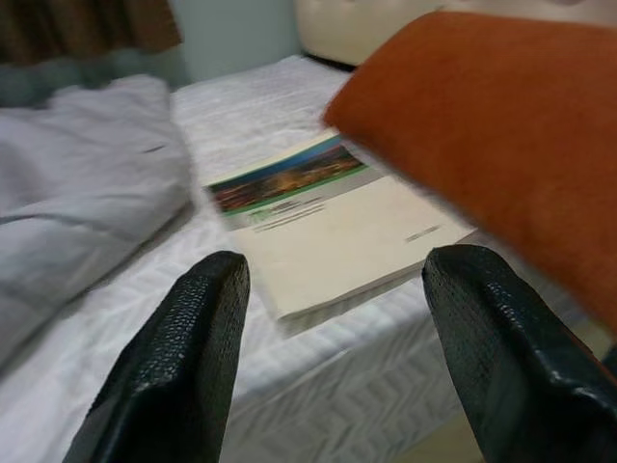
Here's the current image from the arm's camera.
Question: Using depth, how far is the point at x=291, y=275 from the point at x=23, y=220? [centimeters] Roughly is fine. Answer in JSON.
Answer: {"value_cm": 24}

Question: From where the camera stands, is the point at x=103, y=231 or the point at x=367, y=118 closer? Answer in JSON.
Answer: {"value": "point at x=103, y=231"}

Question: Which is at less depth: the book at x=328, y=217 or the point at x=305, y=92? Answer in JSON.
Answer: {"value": "book at x=328, y=217"}

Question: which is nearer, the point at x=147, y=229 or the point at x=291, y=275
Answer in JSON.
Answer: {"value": "point at x=291, y=275"}

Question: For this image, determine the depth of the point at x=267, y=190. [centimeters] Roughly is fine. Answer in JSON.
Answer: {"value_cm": 48}

